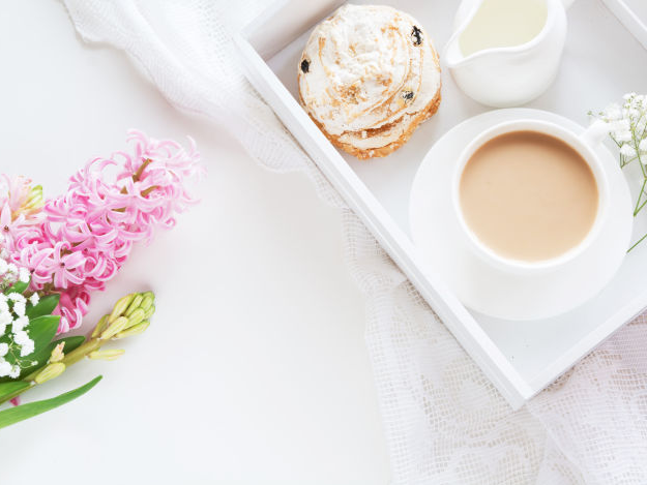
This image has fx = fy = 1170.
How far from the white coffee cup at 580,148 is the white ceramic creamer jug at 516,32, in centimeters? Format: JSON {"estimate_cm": 9.0}
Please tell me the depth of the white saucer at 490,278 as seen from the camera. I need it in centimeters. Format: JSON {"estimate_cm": 73.6}
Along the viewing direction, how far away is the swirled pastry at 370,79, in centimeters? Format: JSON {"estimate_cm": 74.4}
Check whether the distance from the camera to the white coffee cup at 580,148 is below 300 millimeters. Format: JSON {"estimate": false}
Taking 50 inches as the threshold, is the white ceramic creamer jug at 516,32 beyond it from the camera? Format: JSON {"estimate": false}
